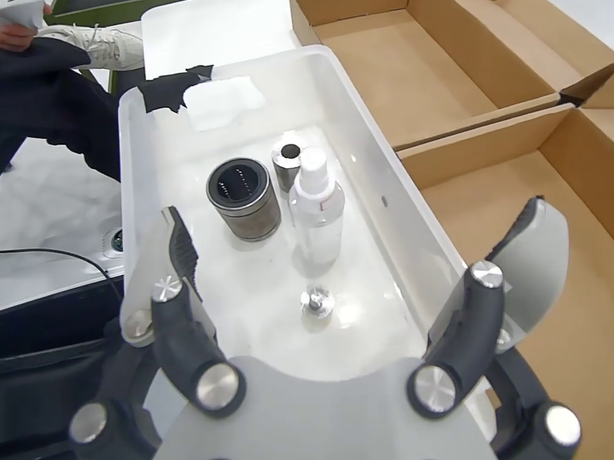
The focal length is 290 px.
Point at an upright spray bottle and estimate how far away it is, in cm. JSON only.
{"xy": [317, 211], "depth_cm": 18.1}
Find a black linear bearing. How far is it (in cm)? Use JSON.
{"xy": [243, 203], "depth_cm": 22.3}
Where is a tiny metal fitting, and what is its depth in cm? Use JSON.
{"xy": [317, 303], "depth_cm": 21.0}
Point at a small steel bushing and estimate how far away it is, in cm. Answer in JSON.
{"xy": [286, 165], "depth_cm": 26.6}
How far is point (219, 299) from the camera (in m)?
0.253
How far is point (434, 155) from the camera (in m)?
0.267
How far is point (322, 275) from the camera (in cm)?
26.5
